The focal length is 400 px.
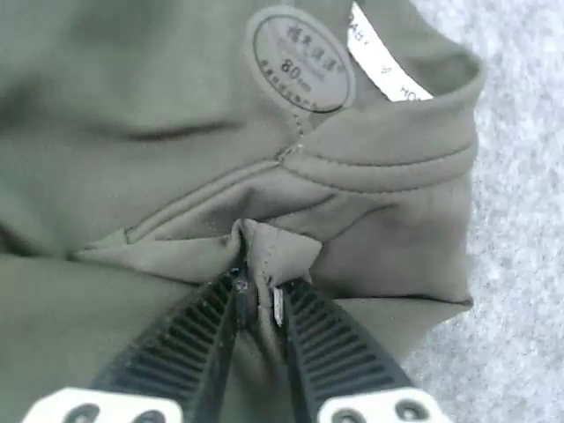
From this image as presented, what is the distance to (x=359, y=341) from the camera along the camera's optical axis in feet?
0.357

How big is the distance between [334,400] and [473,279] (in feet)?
0.266

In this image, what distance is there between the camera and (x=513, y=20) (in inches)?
5.55

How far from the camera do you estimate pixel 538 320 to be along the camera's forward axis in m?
0.150

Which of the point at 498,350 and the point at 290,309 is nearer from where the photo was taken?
the point at 290,309

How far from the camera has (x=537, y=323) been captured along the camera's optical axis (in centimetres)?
15.0

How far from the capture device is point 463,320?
0.142m

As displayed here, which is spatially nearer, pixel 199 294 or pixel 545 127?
pixel 199 294

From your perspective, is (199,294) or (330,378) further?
(199,294)

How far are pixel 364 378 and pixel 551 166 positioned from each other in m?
0.110

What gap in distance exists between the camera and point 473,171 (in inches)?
5.52

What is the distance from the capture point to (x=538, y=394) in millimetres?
152

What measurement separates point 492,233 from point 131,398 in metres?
0.125

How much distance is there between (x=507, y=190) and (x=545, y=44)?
0.056 meters

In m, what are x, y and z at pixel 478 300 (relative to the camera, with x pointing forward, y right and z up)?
(0.143, 0.068, -0.032)

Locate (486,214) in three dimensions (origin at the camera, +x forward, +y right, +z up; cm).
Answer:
(14.2, 7.0, -0.1)

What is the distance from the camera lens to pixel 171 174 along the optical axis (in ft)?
0.428

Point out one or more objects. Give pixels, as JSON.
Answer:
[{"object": "white tag", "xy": [379, 62]}, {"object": "collar", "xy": [397, 141]}]
